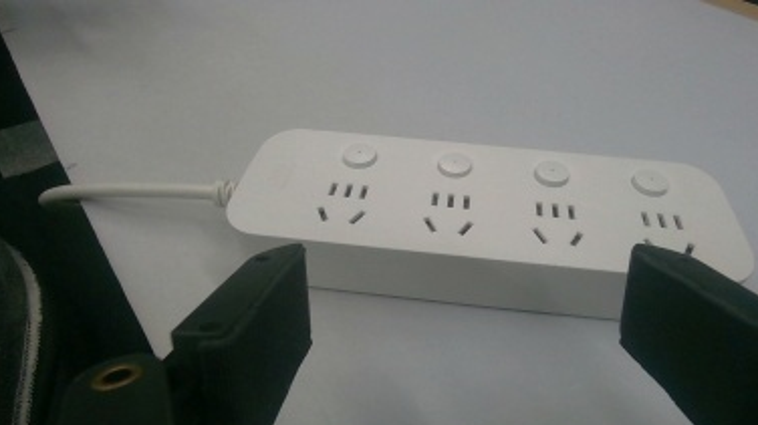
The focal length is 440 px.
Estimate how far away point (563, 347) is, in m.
0.17
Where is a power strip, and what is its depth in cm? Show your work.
Pixel: (450, 222)
Edge pixels: (231, 201), (750, 251)
Span in the image = √((750 - 231)² + (251 - 201)²) = 521 px
Actual span ≈ 20.0 cm
Distance from the camera = focal length · actual span / span in the image = 440 · 20.0 / 521 = 16.9 cm
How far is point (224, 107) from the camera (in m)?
0.27
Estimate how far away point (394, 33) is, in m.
0.34
